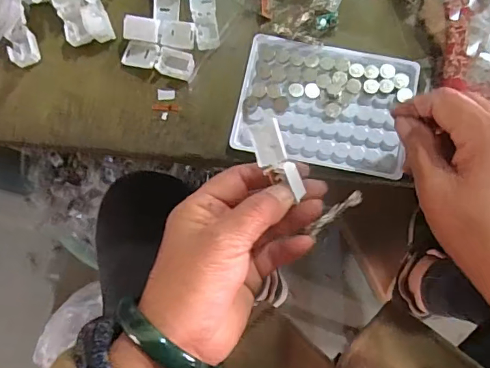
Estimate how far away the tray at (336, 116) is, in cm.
34.8
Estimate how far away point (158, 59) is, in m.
0.346
